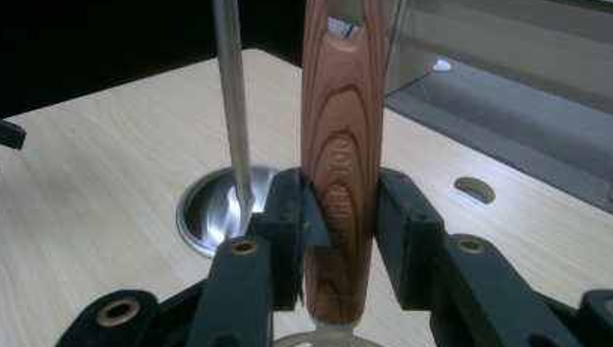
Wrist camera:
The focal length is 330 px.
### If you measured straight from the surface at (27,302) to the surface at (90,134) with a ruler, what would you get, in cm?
24.5

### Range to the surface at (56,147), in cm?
42.4

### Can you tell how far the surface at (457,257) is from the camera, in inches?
2.6

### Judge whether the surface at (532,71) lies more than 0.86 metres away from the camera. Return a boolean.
True

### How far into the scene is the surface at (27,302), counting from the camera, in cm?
27.6

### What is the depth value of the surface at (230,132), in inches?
11.8

